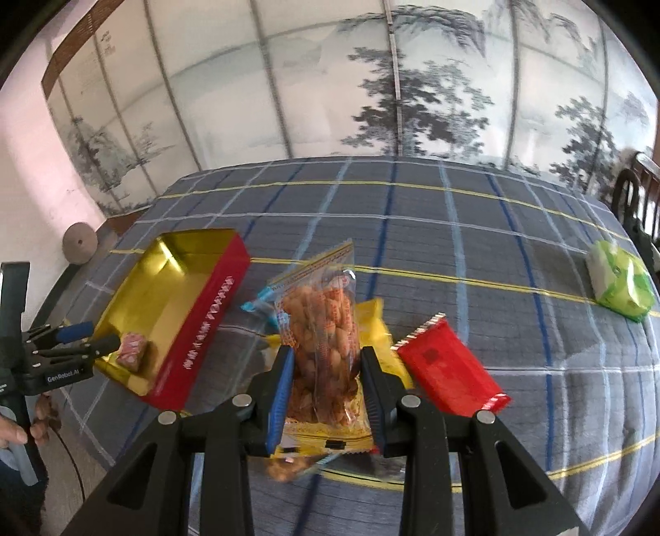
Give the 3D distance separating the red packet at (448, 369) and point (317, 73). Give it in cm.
The red packet at (448, 369) and point (317, 73) are 101.7 cm apart.

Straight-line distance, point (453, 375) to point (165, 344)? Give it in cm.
The estimated distance from point (165, 344) to point (453, 375) is 32.0 cm.

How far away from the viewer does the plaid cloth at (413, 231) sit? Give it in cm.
The z-distance from the camera to the plaid cloth at (413, 231) is 32.8 cm.

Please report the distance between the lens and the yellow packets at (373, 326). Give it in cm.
The picture puts the yellow packets at (373, 326) at a depth of 22.3 cm.

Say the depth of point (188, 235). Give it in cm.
In camera coordinates, point (188, 235) has a depth of 33.9 cm.

